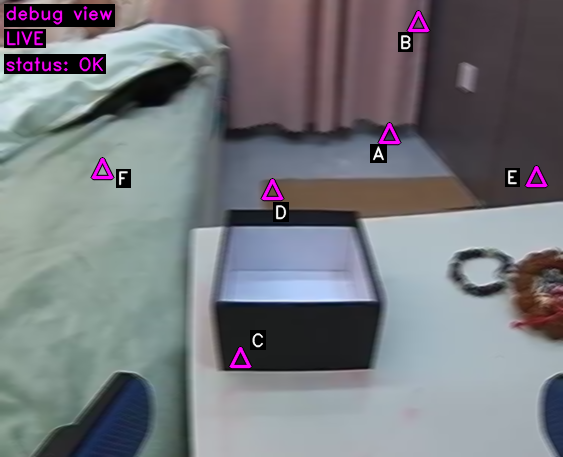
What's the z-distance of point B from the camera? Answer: 163.3 centimetres or so.
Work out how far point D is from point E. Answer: I'd say 80.6 centimetres.
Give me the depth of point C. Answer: Roughly 29.3 centimetres.
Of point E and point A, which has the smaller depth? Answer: Point E is nearer.
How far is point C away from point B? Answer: roughly 169.8 centimetres
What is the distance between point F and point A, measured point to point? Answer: Straight line: 155.6 centimetres.
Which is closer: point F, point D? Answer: Point F is the nearer one.
